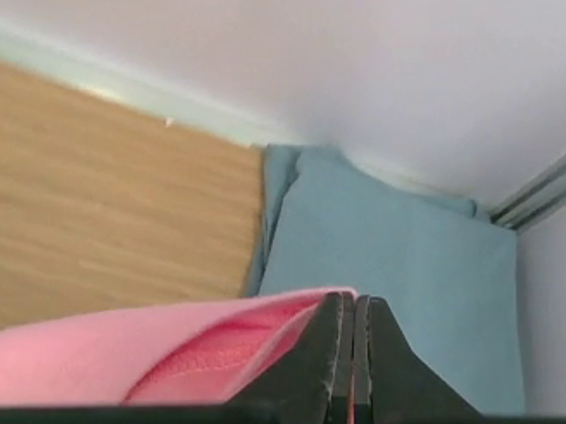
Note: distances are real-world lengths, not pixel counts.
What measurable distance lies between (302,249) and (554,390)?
0.845 feet

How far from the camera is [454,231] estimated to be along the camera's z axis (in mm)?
645

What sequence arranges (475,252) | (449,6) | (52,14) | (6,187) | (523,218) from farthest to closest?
(523,218) > (475,252) > (52,14) > (6,187) > (449,6)

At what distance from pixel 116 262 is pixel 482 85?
338mm

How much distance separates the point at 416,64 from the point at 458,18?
0.198ft

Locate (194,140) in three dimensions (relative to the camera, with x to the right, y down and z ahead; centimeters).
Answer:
(-7.9, -6.4, 62.7)

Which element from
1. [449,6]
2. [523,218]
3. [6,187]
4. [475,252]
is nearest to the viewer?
[449,6]

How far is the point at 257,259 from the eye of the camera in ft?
1.924

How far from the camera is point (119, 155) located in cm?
59.6

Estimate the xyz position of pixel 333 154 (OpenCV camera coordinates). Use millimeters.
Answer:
(50, -56, 657)

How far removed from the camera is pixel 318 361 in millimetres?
100

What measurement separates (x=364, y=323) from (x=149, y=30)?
0.509m

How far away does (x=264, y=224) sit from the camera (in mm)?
594

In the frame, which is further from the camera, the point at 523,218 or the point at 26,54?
the point at 523,218

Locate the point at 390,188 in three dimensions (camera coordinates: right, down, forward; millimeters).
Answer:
(106, -23, 655)

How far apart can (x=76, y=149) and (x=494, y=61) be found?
35.4cm

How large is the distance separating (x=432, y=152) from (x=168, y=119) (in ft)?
0.831

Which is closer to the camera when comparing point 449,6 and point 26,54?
point 449,6

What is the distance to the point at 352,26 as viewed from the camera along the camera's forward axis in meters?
0.538

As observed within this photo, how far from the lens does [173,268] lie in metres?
0.567

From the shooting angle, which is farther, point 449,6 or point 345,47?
point 345,47

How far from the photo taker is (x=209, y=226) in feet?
1.949

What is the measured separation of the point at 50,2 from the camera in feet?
1.881
